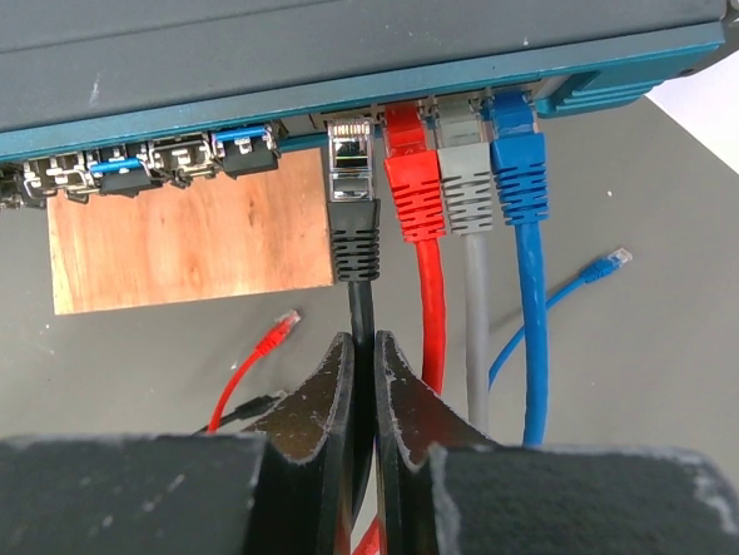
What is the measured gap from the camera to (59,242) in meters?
0.395

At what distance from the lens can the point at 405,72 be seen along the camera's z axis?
0.104 metres

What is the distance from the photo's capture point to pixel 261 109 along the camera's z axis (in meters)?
0.104

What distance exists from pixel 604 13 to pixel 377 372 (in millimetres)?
93

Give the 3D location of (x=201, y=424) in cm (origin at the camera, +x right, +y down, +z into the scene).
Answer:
(-13.7, 11.9, 40.0)

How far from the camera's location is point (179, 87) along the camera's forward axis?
0.103 meters

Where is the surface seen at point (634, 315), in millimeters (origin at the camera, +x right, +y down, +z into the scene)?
(222, 32, 405)

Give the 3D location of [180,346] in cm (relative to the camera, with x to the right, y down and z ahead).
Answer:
(-15.3, 5.6, 40.1)

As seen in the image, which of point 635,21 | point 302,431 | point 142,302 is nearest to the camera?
point 302,431

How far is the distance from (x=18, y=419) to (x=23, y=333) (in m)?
0.069

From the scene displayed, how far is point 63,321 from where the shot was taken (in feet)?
1.316

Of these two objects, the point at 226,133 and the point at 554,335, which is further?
the point at 554,335

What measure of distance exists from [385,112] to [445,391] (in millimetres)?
315

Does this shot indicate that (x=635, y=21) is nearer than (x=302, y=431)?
No

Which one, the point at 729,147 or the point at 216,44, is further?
the point at 729,147

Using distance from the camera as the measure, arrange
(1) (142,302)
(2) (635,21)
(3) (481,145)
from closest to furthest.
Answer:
1. (2) (635,21)
2. (3) (481,145)
3. (1) (142,302)

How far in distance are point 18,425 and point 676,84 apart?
24.27 inches

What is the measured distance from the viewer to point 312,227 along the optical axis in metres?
0.397

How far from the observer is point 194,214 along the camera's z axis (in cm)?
39.5

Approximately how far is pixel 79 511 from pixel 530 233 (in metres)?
0.116

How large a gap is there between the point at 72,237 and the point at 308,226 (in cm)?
19.0

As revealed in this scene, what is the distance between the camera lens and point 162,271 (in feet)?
1.295

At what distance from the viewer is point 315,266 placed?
0.396 meters
